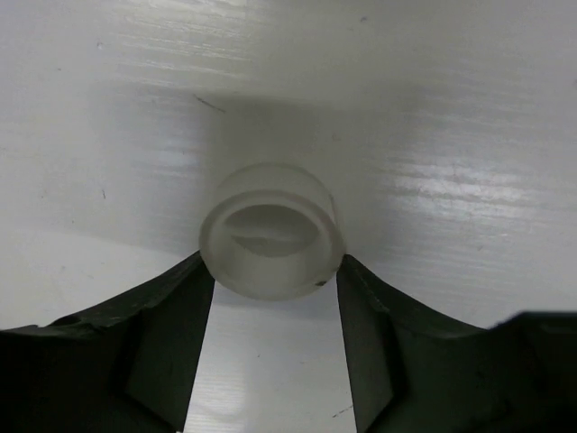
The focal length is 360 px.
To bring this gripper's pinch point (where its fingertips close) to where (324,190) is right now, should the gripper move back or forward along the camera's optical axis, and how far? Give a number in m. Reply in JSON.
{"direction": "back", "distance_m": 0.019}

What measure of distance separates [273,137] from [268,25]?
34 millimetres

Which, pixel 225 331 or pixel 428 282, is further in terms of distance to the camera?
pixel 225 331

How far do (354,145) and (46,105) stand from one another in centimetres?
10.4

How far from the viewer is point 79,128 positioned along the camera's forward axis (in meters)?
0.12

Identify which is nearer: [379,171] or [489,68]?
[489,68]

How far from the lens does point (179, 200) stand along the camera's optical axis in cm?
13.5

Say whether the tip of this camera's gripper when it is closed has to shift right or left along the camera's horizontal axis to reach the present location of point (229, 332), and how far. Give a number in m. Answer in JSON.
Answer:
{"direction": "left", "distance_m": 0.024}

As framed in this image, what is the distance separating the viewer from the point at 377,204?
5.32 inches

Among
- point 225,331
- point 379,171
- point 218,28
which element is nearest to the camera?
point 218,28

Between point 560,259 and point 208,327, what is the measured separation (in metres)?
0.16

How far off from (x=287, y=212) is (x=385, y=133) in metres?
0.04

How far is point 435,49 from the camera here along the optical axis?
0.10m

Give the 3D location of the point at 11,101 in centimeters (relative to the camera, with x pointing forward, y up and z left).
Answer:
(11.5, 3.9, 9.1)

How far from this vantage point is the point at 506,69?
0.11 m

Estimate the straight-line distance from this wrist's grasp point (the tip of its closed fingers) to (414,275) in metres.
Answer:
0.06

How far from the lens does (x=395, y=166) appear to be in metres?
0.13

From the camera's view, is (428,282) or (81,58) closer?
(81,58)

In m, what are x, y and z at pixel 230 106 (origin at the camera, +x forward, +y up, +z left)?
(0.115, 0.037, 0.019)

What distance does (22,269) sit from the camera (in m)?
0.16

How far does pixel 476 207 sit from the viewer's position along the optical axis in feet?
0.44

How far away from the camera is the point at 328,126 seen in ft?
0.39

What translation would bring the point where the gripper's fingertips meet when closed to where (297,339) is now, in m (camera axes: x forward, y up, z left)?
(0.034, -0.045, -0.011)

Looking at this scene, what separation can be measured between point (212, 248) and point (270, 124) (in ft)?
0.16

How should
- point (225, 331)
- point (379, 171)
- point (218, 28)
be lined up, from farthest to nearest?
point (225, 331) > point (379, 171) > point (218, 28)

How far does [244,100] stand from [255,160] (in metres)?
0.02

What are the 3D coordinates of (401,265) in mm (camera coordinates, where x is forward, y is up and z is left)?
(153, -20, -49)
